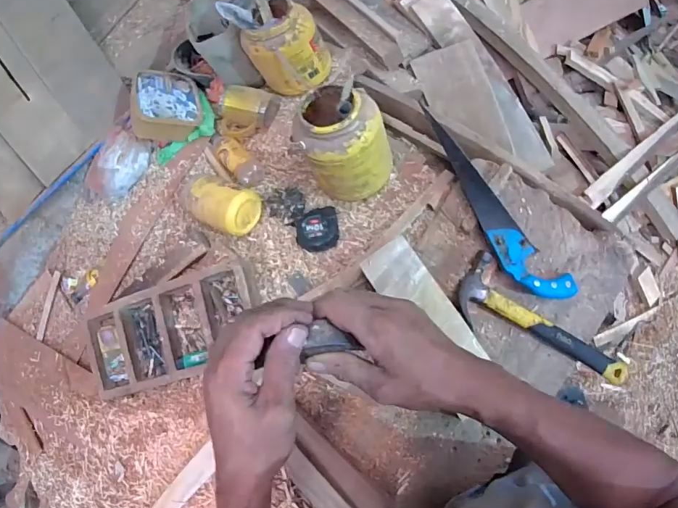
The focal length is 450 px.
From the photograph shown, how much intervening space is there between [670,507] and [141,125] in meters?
1.124

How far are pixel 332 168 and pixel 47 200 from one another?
2.458 feet

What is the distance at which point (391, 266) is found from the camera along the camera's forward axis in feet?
2.436

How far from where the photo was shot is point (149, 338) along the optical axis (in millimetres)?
795

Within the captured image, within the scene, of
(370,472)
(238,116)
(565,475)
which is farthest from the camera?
(238,116)

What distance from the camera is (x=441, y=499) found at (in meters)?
0.638

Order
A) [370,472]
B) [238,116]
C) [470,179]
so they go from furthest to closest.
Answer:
1. [238,116]
2. [470,179]
3. [370,472]

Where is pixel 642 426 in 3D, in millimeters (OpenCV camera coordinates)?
(988, 516, 1108)

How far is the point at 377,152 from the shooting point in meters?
0.764

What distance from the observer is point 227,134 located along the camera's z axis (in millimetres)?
954

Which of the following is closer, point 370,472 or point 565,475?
point 565,475

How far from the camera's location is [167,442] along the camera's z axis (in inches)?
29.69

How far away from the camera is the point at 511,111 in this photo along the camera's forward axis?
3.572ft

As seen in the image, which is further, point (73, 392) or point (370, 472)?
point (73, 392)

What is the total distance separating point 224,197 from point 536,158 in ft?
2.597

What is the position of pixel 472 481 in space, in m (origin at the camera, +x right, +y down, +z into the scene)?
(0.222, 0.368, 0.638)

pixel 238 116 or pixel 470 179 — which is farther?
pixel 238 116

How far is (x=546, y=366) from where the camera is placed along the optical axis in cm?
67.2

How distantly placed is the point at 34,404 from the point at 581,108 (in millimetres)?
1559

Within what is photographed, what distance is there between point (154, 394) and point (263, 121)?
61.9cm

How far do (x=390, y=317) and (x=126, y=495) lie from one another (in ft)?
2.412

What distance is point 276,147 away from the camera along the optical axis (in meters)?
0.957

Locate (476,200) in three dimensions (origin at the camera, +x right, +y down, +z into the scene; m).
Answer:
(0.241, -0.098, 0.759)
